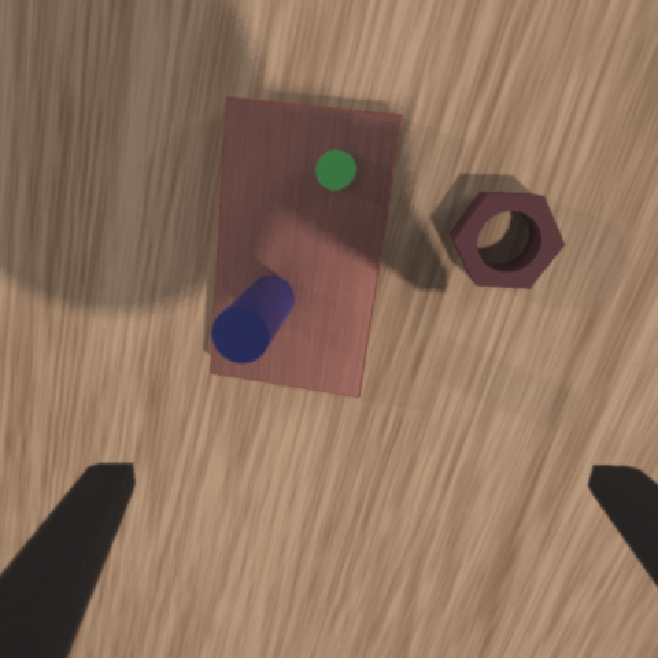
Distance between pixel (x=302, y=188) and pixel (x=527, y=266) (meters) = 0.05
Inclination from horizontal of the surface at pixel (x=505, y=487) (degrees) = 0
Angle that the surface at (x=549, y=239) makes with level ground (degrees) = 1
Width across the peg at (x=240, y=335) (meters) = 0.01
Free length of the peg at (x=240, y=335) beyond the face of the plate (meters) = 0.03
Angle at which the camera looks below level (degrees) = 72
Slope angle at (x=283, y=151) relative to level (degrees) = 0
